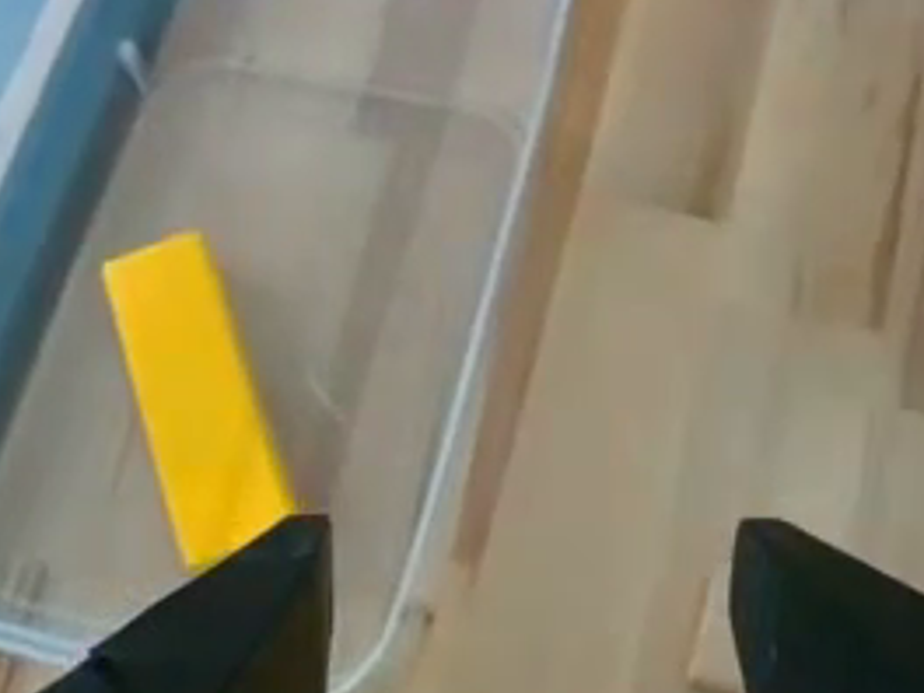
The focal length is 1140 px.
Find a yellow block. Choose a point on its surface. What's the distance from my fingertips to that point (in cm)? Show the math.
Where the fingertips would meet: at (553, 575), depth ≈ 11.0 cm
Yellow block: at (218, 467), depth ≈ 28.8 cm
Ahead = object depth − fingertip depth = 28.8 − 11.0 = 17.8 cm
Right of the fingertips ≈ -6.8 cm
Down from the fingertips ≈ 0.4 cm
Distance = √(ahead² + right² + down²) = √(17.8² + (-6.8)² + 0.4²) = 19.1 cm
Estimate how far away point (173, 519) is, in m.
0.285
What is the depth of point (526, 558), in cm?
29.4
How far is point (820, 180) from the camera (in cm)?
32.5
